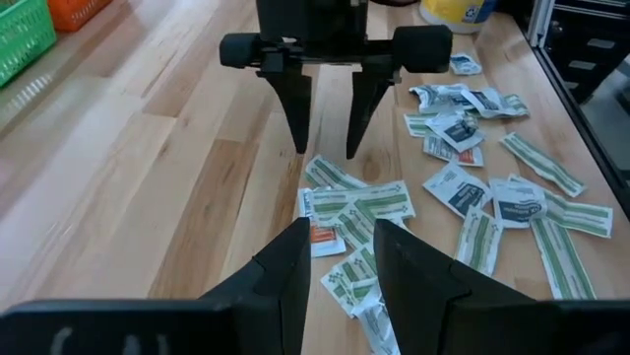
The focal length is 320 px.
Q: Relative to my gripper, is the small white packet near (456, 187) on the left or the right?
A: right
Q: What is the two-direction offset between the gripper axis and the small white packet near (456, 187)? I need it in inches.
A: right 4.7 in, down 2.1 in
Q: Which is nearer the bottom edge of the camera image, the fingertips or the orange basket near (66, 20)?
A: the fingertips
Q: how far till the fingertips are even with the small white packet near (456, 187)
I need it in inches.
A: roughly 7.1 in
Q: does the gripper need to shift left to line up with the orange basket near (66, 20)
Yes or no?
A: yes
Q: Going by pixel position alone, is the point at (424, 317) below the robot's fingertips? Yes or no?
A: yes
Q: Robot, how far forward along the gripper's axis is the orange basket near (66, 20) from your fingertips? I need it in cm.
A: roughly 31.2 cm
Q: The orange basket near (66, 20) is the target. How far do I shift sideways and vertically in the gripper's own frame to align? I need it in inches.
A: left 12.0 in, up 4.1 in
